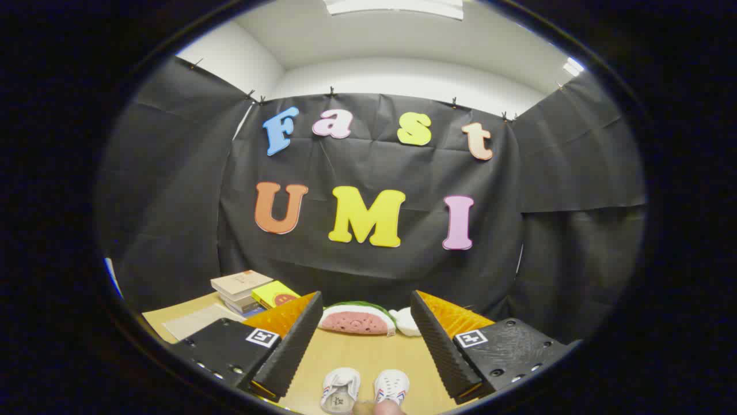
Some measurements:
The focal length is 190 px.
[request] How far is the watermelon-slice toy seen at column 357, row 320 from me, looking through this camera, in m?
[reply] About 0.538 m.
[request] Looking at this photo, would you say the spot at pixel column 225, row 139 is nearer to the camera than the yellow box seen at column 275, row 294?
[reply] Nope.
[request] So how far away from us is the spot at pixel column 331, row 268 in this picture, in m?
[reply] Roughly 0.868 m.
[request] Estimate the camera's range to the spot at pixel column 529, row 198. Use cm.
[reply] Roughly 74.0 cm.
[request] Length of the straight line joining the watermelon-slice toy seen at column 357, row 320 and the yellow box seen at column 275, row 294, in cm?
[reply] approx 34.9 cm
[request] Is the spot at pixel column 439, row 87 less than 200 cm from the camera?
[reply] Yep.
